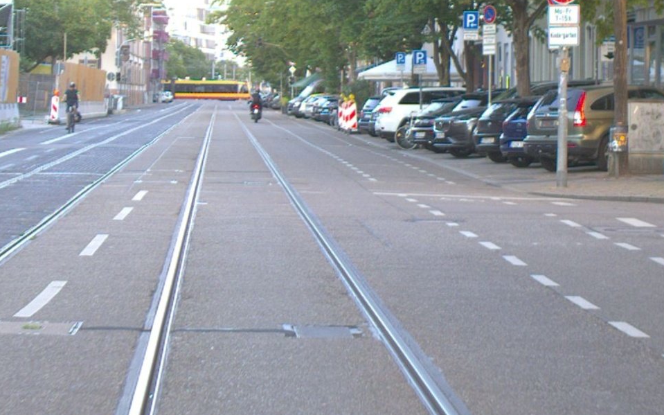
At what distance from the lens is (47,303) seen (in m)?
15.9

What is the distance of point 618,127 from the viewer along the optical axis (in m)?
45.7

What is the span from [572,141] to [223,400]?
35.3 m

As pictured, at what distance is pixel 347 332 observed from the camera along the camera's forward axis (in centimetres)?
1438

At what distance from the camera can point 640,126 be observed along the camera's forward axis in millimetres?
40942

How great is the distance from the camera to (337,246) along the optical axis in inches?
864

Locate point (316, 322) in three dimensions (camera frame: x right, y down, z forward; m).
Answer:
(-0.10, 0.72, 15.10)

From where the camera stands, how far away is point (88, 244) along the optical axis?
21.7 meters

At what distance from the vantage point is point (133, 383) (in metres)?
11.9

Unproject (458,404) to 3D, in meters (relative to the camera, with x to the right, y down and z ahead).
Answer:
(0.60, 0.94, 11.46)

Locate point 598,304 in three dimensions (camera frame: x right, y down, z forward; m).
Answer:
(1.90, 0.68, 17.03)

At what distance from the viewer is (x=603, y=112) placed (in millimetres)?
45487

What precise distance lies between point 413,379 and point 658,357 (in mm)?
2091

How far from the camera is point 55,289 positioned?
670 inches
